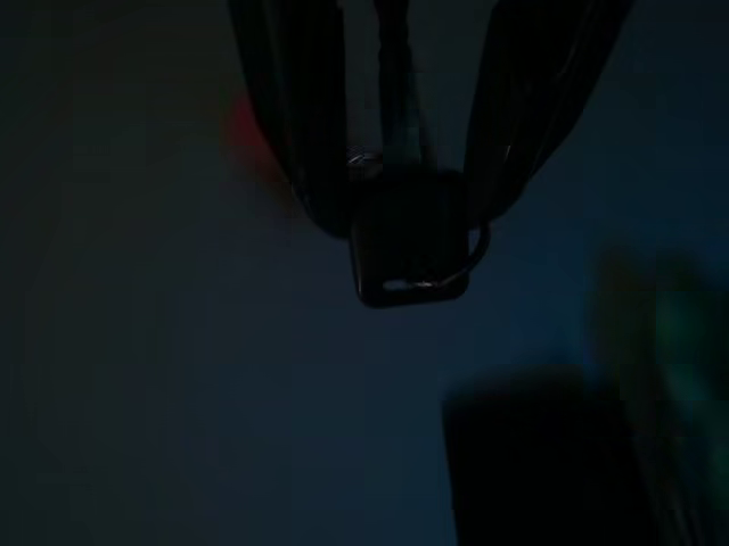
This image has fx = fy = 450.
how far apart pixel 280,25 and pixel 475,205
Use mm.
~51 mm
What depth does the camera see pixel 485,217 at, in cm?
Pixel 485,217 sits about 9.3 cm away.
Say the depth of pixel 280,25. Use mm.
It's 61 mm away.
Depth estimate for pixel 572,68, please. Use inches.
It's roughly 2.6 in from the lens.
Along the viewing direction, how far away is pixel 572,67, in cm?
Depth: 6.5 cm.
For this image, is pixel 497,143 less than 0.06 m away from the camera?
no
